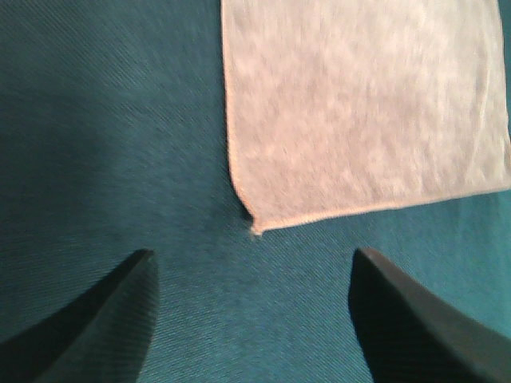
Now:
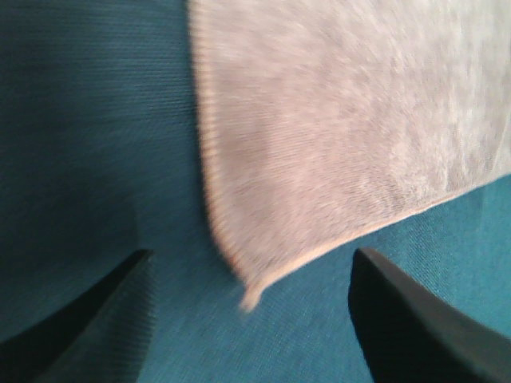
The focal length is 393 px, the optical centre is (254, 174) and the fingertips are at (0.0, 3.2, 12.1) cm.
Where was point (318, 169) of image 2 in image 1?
[309, 156]
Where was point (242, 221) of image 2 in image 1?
[252, 181]
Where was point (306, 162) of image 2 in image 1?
[300, 150]
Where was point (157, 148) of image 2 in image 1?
[192, 124]
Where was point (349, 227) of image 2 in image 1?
[335, 204]
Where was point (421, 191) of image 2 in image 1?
[397, 189]
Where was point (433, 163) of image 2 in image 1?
[408, 170]
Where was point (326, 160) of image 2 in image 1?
[315, 151]
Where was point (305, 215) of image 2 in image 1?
[299, 188]
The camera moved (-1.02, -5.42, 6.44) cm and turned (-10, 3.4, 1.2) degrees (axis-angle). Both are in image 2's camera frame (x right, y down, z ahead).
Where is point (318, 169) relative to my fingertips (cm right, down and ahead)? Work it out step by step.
In image 1: (309, 156)
Lens distortion: small
Corrected for the turn = (309, 156) rotated by (10, -3.4, -1.2) degrees = (285, 85)
Parallax in y = 85 − 169 = -84 px
Pixels from centre = 85 − 174 = -89 px
Depth = (focal length × move down − pixels from centre × move ahead) ÷ parallax = (393 × (-5.42) − (-89) × 6.44) ÷ (-84) = (-2130.06 − (-573.16)) ÷ (-84) = -1556.9 ÷ (-84) = 18.5 cm
Right of the camera = (x − centre x) × depth ÷ focal length = (318 − 254) × 18.5 ÷ 393 = 3.0 cm
Down from the camera = (y − centre y) × depth ÷ focal length = (169 − 174) × 18.5 ÷ 393 = -0.2 cm
Offset = (right, down, depth) − fingertips = (3.0, -0.2, 18.5) − (0.0, 3.2, 12.1) = (3.0, -3.4, 6.4) cm
Between the fingers? no
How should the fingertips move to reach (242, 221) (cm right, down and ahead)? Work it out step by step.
In image 1: (252, 181)
Lens distortion: small
Corrected for the turn = (252, 181) rotated by (10, -3.4, -1.2) degrees = (228, 112)
Parallax in y = 112 − 221 = -109 px
Pixels from centre = 112 − 174 = -62 px
Depth = (focal length × move down − pixels from centre × move ahead) ÷ parallax = (393 × (-5.42) − (-62) × 6.44) ÷ (-109) = (-2130.06 − (-399.28)) ÷ (-109) = -1730.78 ÷ (-109) = 15.9 cm
Right of the camera = (x − centre x) × depth ÷ focal length = (242 − 254) × 15.9 ÷ 393 = -0.5 cm
Down from the camera = (y − centre y) × depth ÷ focal length = (221 − 174) × 15.9 ÷ 393 = 1.9 cm
Offset = (right, down, depth) − fingertips = (-0.5, 1.9, 15.9) − (0.0, 3.2, 12.1) = (-0.5, -1.3, 3.8) cm
Between the fingers? no
